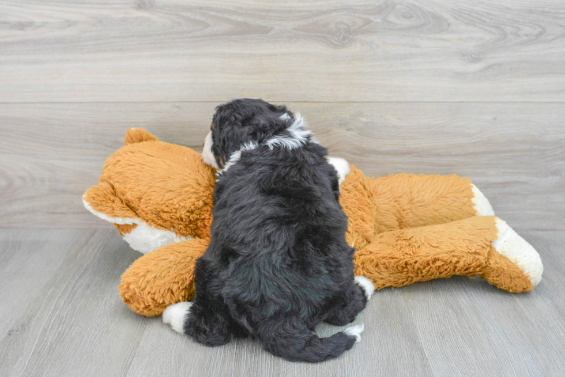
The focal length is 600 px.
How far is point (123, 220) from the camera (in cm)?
76.1
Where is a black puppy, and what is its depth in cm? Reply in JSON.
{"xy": [273, 239], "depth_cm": 64.5}
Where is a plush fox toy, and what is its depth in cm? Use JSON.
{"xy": [373, 211], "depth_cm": 80.3}
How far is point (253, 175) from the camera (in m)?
0.668
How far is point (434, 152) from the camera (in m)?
0.887
